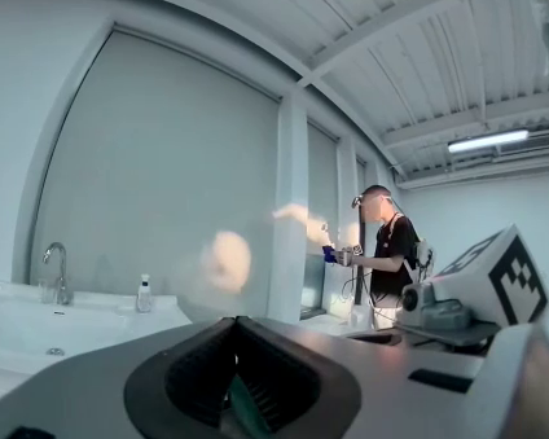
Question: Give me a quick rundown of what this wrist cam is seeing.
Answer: A white basin with a chrome faucet is at the left, with a pump bottle on its rim. On the right, someone in a dark T-shirt and head-mounted gear is holding equipment, near a white block with a black-and-white marker pattern. Tall covered windows line the wall behind, and dark gripper parts fill the bottom centre.

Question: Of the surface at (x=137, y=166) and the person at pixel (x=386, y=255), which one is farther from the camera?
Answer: The person at pixel (x=386, y=255)

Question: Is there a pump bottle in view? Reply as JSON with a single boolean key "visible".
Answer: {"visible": true}

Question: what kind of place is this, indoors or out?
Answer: Indoors, a white room with a sink

